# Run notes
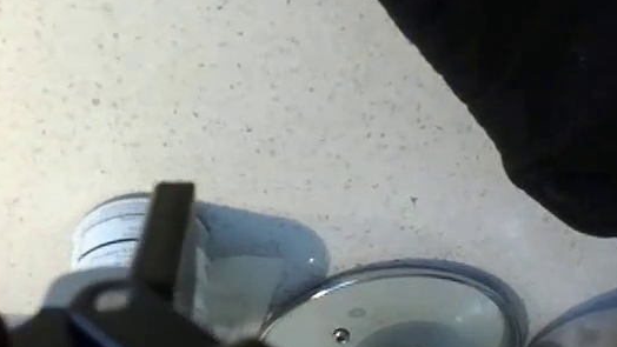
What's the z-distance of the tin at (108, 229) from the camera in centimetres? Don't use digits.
Forty-three centimetres
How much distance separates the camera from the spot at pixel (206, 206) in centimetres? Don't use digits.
Forty-six centimetres
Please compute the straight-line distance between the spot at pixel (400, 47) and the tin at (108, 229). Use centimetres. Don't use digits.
Seventeen centimetres
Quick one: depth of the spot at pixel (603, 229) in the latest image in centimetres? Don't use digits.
Forty-five centimetres
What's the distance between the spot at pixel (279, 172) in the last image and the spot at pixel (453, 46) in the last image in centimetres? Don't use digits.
Thirteen centimetres
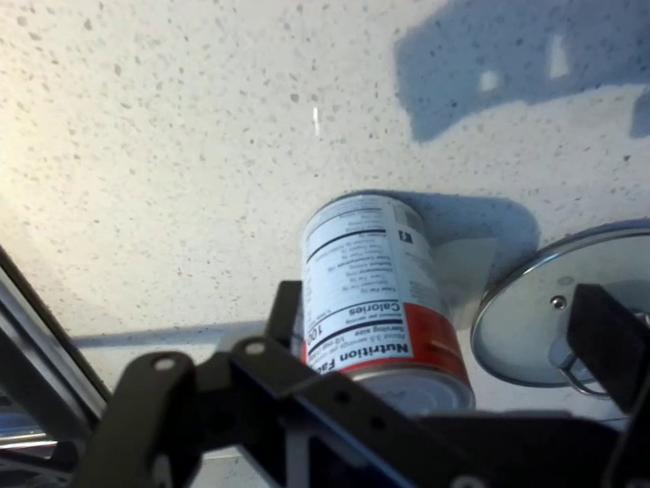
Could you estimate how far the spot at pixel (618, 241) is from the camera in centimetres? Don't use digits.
Thirty centimetres
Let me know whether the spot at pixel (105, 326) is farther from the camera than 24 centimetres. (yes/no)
Yes
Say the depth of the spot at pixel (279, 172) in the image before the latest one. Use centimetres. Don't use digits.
Forty-five centimetres
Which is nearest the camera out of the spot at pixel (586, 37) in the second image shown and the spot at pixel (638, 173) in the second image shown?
The spot at pixel (586, 37) in the second image shown
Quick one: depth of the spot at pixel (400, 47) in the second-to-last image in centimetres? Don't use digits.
Forty-one centimetres
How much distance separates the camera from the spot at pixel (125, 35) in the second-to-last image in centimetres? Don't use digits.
Thirty-eight centimetres
